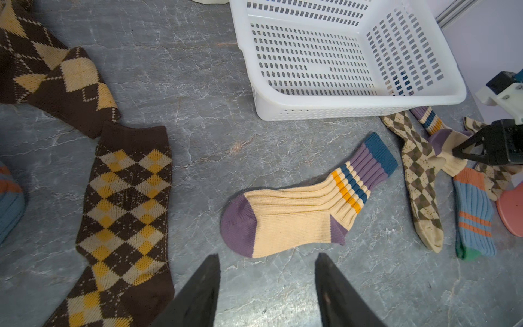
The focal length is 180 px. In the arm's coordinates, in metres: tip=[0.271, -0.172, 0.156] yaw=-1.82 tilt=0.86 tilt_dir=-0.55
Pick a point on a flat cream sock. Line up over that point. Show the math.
Flat cream sock: pixel (297, 215)
Where the gripper would land: (226, 246)
Error right in the image ≈ 0.095 m
Error up in the image ≈ 0.035 m
Image right, in the arm's axes = (cos(yaw), sin(yaw)) = (cos(-1.82), sin(-1.82)) = (-0.247, -0.969)
Image up, in the arm's axes = (-sin(yaw), cos(yaw)) = (0.969, -0.247)
Move = error right × image right + error up × image up = 0.095 × (-0.247, -0.969) + 0.035 × (0.969, -0.247) = (0.010, -0.101) m
Target = tip + move = (0.271, -0.172) + (0.010, -0.101) = (0.281, -0.273) m
Distance to move = √(0.010² + (-0.101)²) = 0.101 m
Lined up already (within 0.02 m)? 0.101 ≥ 0.02, so no
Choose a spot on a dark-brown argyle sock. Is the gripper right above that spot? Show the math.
Dark-brown argyle sock: pixel (124, 198)
Where the gripper would land: (226, 246)
Error right in the image ≈ -0.112 m
Error up in the image ≈ 0.046 m
Image right, in the arm's axes = (cos(yaw), sin(yaw)) = (cos(-1.82), sin(-1.82)) = (-0.247, -0.969)
Image up, in the arm's axes = (-sin(yaw), cos(yaw)) = (0.969, -0.247)
Move = error right × image right + error up × image up = -0.112 × (-0.247, -0.969) + 0.046 × (0.969, -0.247) = (0.072, 0.097) m
Target = tip + move = (0.271, -0.172) + (0.072, 0.097) = (0.343, -0.075) m
Distance to move = √(0.072² + 0.097²) = 0.121 m
Lined up (within 0.02 m)? 0.121 ≥ 0.02, so no
